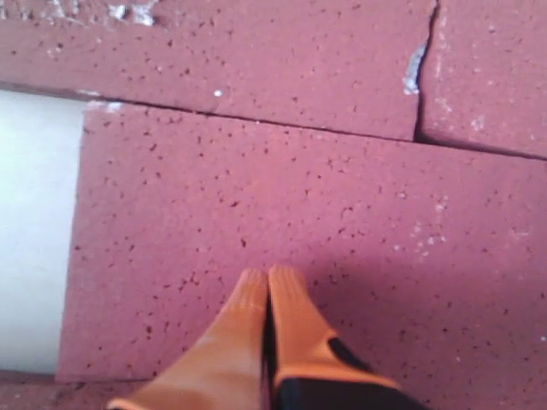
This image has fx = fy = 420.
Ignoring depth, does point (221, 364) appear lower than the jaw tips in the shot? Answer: yes
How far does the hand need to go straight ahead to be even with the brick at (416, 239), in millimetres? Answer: 35 millimetres
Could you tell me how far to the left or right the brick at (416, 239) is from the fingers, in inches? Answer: 2.1 inches to the right
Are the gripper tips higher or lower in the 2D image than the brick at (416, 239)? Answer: lower
